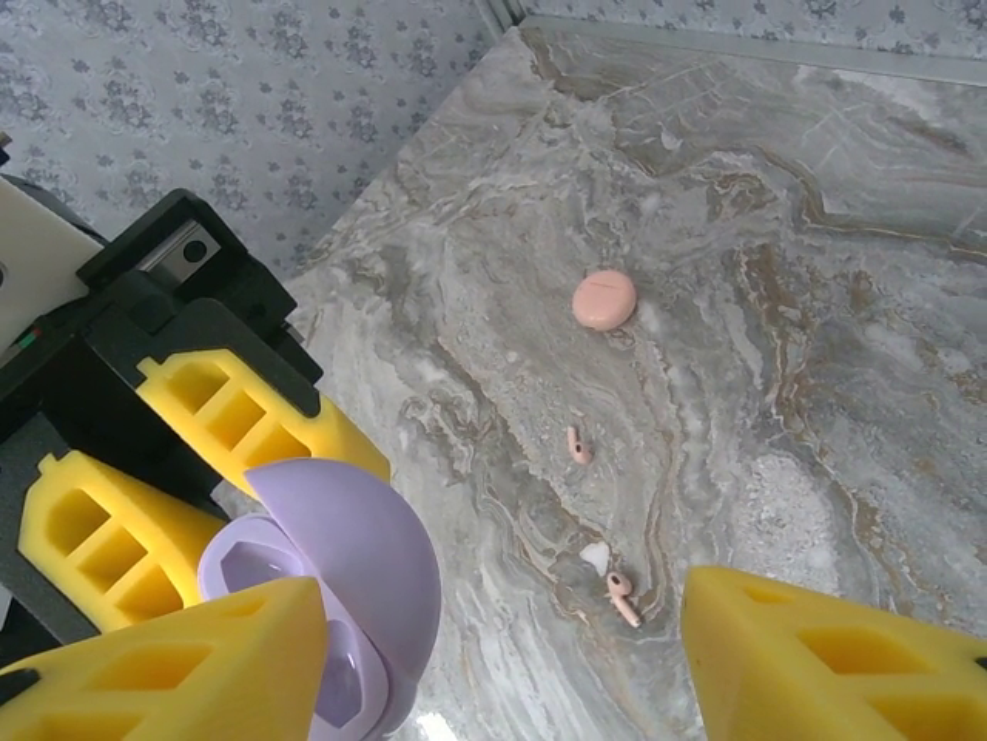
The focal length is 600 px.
Turn this photo upside down. Is the pink earbud seen at <619, 585> then to the left or right of the gripper?
left
Which side of centre, left or right, is the only one the purple charging case seen at <336, 525> is absent from?
right
